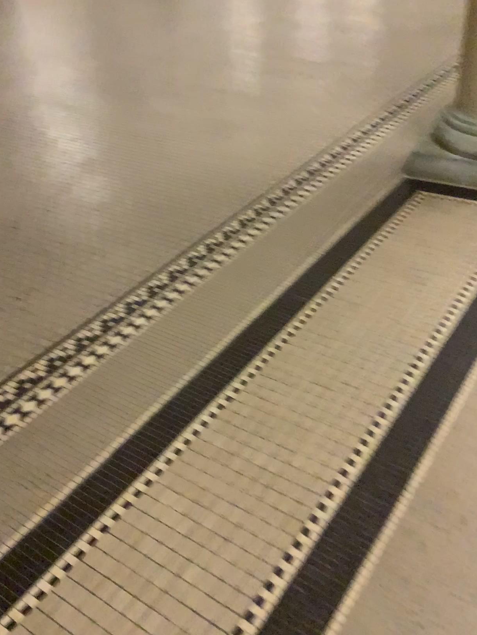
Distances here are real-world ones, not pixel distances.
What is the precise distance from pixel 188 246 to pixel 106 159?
3.95ft

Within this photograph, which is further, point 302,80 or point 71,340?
point 302,80

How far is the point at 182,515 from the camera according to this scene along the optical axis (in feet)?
5.03

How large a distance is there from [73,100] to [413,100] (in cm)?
240

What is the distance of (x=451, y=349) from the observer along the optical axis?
77.4 inches

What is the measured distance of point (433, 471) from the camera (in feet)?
5.18

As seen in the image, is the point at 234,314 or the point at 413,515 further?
the point at 234,314

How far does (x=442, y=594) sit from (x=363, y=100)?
343 centimetres

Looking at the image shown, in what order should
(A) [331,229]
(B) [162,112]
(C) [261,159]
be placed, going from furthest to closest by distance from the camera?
(B) [162,112]
(C) [261,159]
(A) [331,229]

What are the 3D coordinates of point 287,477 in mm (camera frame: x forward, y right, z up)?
(1596, 125, -409)

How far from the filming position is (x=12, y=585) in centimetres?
141

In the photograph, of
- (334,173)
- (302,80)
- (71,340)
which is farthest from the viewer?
(302,80)

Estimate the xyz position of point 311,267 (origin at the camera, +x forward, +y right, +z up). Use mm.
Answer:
(2416, 283, 196)

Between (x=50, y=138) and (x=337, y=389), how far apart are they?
2.83 m

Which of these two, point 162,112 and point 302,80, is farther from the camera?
point 302,80

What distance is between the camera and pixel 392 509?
4.89ft

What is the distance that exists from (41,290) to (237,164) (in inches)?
54.7

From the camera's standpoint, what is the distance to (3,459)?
1.72 m

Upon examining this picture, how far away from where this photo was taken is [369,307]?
2.17m

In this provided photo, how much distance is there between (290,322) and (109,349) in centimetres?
62

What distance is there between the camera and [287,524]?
149 cm

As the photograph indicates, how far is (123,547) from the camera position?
147 centimetres

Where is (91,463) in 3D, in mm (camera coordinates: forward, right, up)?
(1676, -394, -391)
